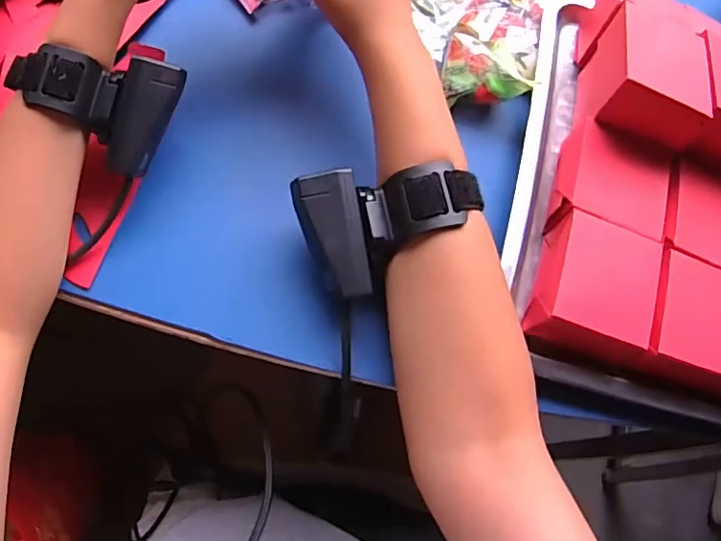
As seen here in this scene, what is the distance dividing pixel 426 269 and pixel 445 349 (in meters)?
0.04

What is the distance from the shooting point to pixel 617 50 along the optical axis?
0.33 m

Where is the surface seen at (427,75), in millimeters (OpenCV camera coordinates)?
(39, -106, 316)

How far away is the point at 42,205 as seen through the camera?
0.29m

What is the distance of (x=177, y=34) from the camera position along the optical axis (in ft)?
1.25

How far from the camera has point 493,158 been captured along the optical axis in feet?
1.31

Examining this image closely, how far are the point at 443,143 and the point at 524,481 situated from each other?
178mm

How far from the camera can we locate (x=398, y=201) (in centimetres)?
30.8

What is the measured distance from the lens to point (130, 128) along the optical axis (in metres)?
0.30

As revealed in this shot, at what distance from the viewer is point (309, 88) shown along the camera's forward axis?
1.274 feet

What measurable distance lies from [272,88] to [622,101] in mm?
229

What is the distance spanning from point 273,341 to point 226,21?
0.765 ft

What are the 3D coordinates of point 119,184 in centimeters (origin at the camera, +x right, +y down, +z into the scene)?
(-14.0, -4.8, 32.1)

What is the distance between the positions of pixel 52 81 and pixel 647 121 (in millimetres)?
344

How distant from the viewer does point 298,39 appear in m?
0.40

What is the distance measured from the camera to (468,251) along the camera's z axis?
0.975 ft

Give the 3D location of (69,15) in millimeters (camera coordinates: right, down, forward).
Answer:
(-155, -135, 269)
